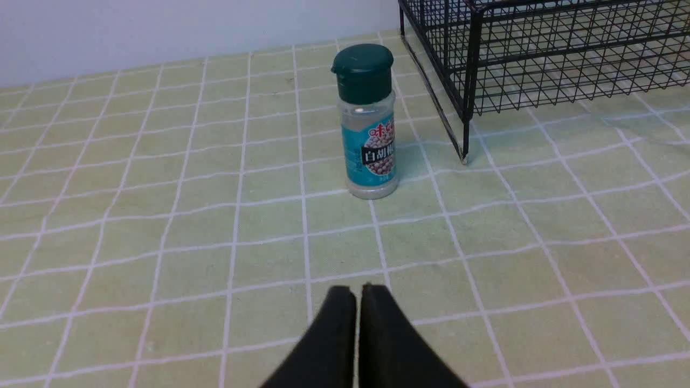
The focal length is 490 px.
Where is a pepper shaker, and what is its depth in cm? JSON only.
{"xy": [369, 124], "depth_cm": 30.5}
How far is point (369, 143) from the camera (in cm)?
31.4
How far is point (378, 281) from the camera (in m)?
0.292
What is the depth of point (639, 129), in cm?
37.6
